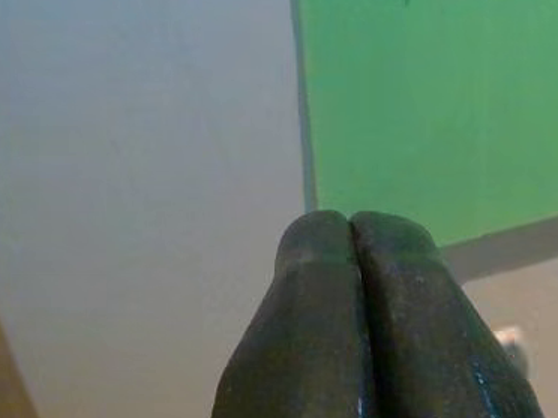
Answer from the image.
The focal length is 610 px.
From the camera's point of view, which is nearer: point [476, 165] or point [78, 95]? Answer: point [78, 95]
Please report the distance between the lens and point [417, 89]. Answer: approx. 20.7 inches
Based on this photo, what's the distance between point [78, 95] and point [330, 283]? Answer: approx. 16.9 inches
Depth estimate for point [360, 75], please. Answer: approx. 19.9 inches
